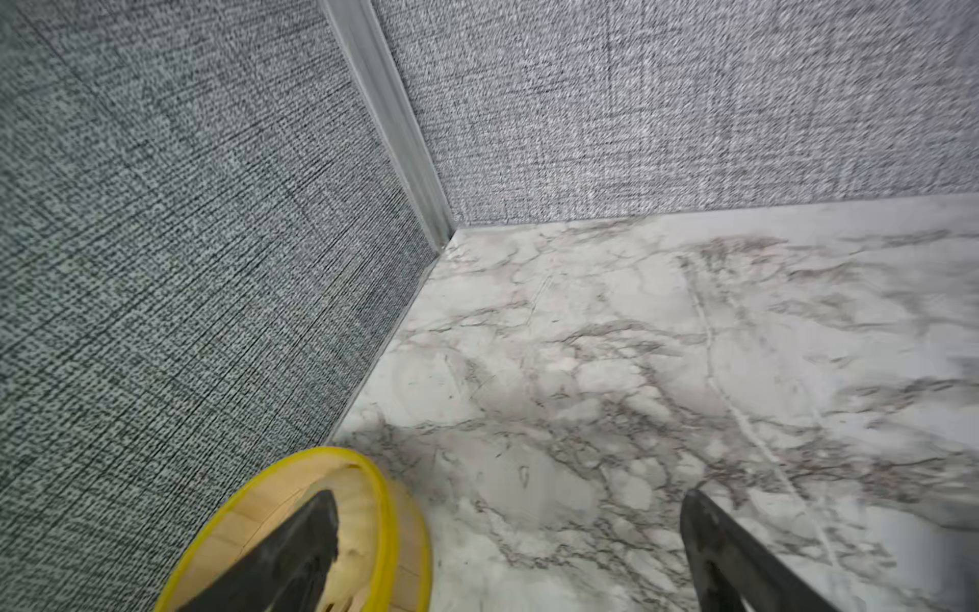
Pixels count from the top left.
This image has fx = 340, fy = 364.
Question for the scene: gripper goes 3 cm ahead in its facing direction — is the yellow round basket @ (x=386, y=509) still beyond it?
yep
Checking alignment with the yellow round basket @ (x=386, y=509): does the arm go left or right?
left
